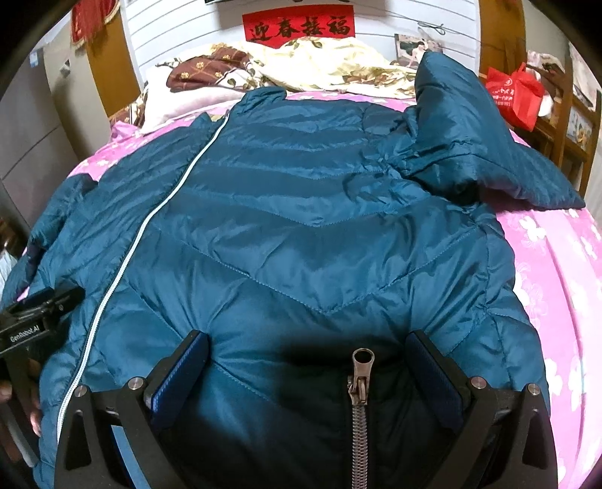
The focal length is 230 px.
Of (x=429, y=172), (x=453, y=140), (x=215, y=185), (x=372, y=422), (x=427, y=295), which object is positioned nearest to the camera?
(x=372, y=422)

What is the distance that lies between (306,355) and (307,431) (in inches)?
1.26

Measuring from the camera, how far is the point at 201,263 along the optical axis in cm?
12.3

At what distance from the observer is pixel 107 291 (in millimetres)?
127

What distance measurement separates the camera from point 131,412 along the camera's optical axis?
0.149 feet

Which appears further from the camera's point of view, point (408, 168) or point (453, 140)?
point (408, 168)

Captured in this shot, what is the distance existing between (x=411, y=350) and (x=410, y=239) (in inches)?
2.40

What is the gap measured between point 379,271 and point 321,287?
30mm

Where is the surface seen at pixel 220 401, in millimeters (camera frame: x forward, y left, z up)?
(81, 35, -56)

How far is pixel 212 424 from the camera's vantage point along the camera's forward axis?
0.242 ft

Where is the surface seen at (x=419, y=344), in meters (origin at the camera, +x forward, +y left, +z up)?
(0.081, -0.047, -0.031)

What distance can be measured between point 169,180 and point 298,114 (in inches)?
7.23

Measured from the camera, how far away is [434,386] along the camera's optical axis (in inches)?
2.67

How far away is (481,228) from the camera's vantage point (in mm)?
113

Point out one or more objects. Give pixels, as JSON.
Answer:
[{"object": "red bag", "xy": [516, 94]}, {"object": "pink flowered bedsheet", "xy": [557, 271]}]

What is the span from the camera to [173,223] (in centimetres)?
15.5

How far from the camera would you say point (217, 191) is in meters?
0.175

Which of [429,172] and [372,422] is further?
[429,172]
